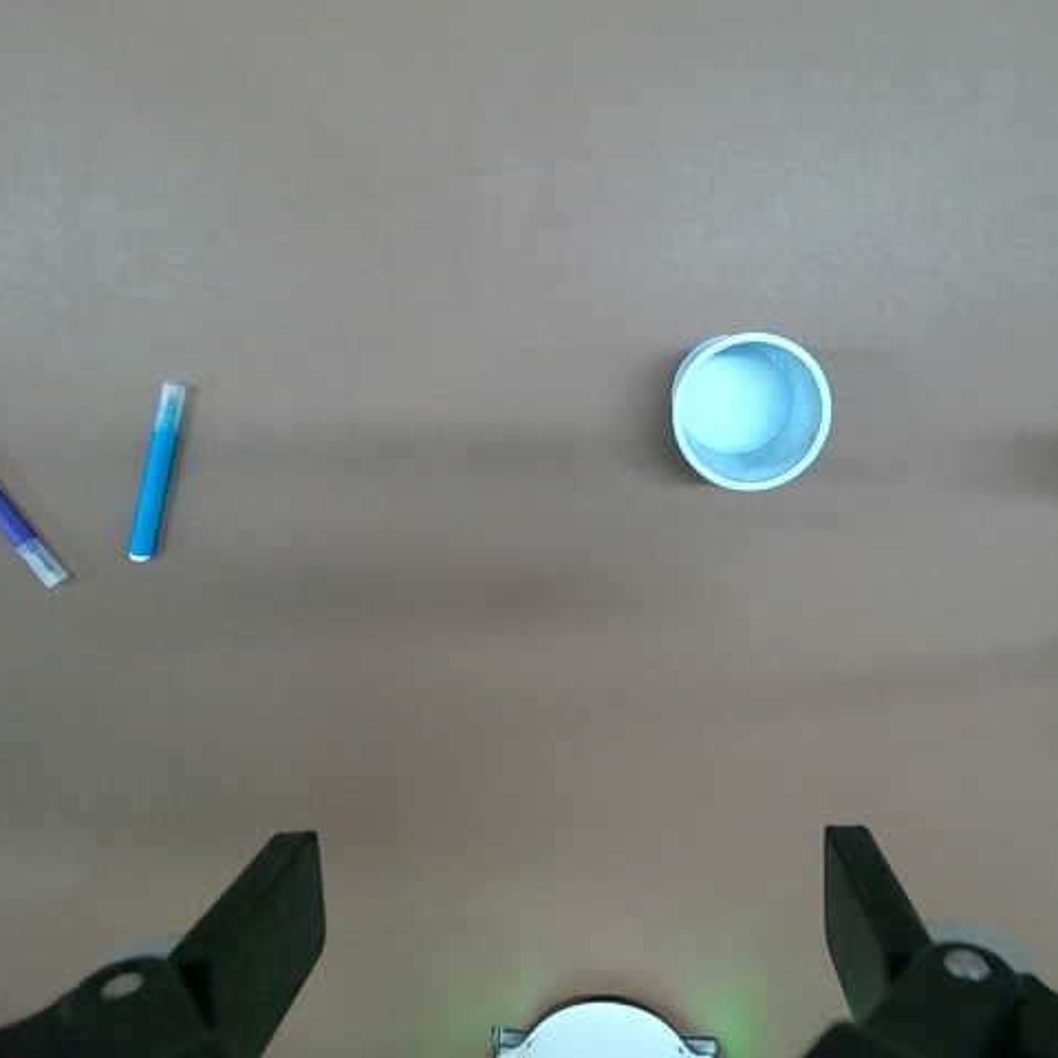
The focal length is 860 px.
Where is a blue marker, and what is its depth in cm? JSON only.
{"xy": [153, 472], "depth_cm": 59.3}
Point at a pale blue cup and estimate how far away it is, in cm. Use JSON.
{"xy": [754, 413], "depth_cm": 57.3}
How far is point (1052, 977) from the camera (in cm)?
68.0
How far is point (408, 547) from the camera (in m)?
0.61
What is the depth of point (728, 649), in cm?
62.1
